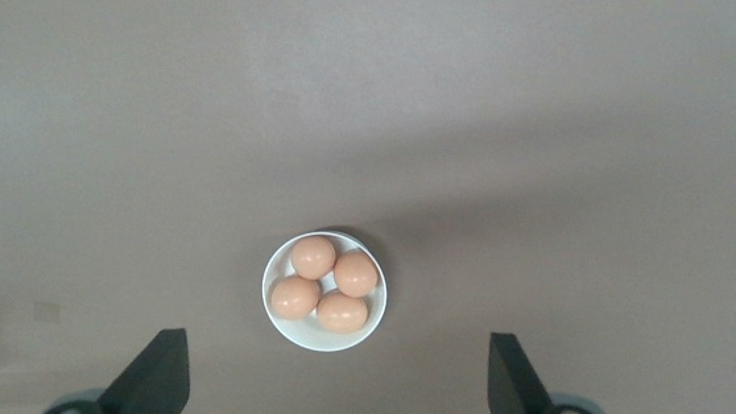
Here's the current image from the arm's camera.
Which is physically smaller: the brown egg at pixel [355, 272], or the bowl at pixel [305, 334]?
The brown egg.
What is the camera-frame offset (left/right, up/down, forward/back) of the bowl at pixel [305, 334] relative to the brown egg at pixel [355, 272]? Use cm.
Left by 5.0 cm, then down by 6.7 cm, then forward by 2.7 cm.
